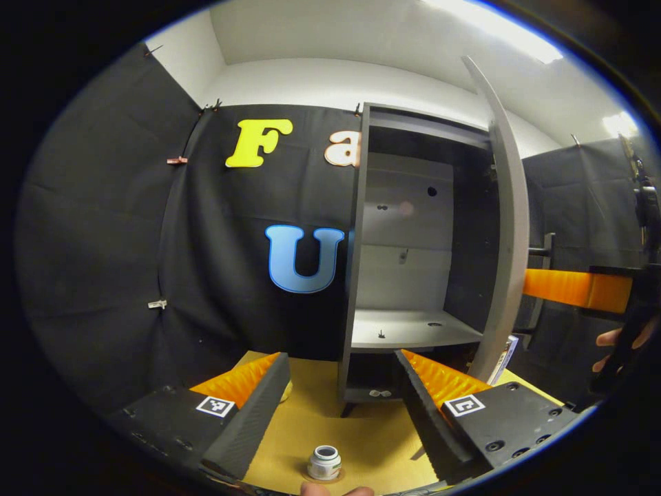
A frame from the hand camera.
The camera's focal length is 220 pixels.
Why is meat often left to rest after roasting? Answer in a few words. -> To help it stay juicy
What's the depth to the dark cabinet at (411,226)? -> 0.736 metres.
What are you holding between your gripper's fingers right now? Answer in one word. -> Nothing
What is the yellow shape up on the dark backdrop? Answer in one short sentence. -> It is a letter F.
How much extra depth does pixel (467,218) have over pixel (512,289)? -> 0.257 metres.
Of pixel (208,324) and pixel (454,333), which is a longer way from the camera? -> Pixel (208,324).
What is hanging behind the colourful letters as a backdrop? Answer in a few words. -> Black fabric
